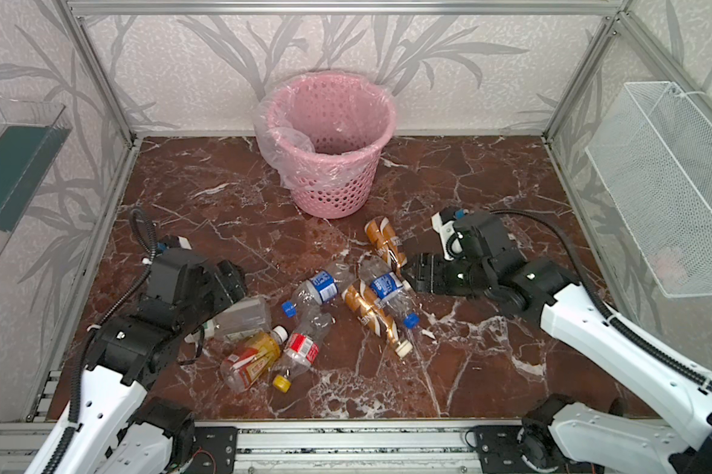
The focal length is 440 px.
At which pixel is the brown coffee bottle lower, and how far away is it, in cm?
(357, 295), 87.3 cm
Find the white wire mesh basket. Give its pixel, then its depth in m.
(678, 217), 0.817 m
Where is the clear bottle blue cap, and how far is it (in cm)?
(322, 287), 89.1 cm
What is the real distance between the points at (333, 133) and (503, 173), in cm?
46.4
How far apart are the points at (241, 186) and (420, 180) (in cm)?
45.8
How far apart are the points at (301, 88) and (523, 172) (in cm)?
62.7
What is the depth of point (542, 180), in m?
1.15
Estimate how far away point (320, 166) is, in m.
0.84
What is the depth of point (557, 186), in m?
1.14
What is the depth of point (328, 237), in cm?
103.2
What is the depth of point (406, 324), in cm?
88.3
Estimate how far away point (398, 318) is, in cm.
88.5
